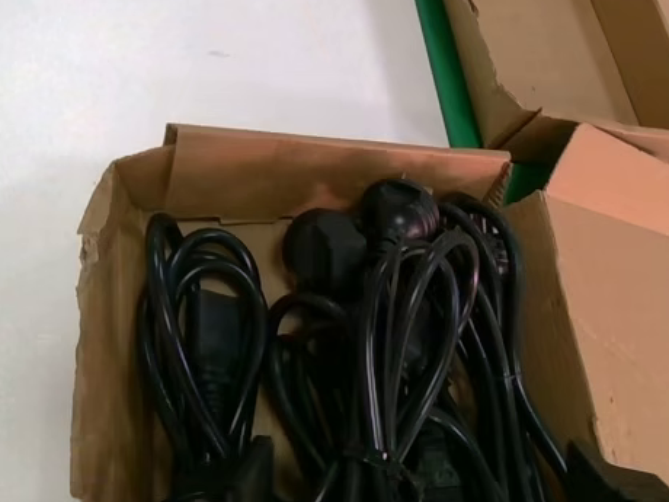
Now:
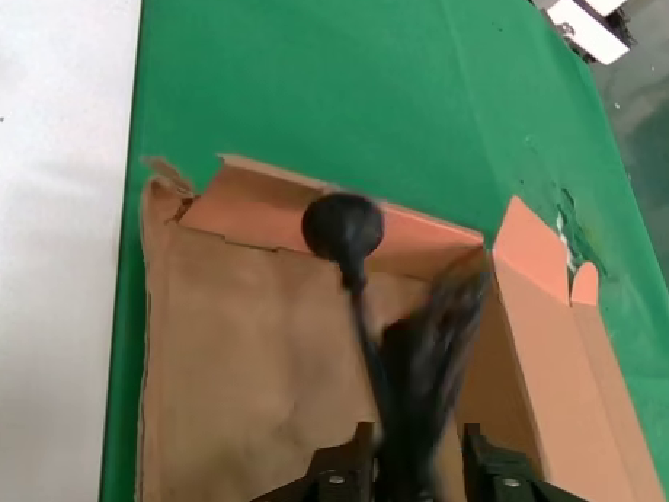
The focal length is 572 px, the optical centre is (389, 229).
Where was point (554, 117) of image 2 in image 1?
out of view
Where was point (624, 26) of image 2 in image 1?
out of view
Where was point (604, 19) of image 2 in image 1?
out of view
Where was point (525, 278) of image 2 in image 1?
out of view
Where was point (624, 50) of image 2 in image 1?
out of view
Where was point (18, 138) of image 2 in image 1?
out of view
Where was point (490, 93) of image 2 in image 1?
out of view
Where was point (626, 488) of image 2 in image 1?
out of view
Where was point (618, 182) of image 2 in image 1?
out of view
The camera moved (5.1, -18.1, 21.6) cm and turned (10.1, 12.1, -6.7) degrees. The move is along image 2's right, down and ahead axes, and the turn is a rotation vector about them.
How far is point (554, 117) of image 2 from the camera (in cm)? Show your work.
Match in image 1: out of view, so can't triangulate
Estimated depth ≈ 65.7 cm
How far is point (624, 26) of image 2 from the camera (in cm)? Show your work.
Match in image 1: out of view, so can't triangulate
Estimated depth ≈ 297.1 cm
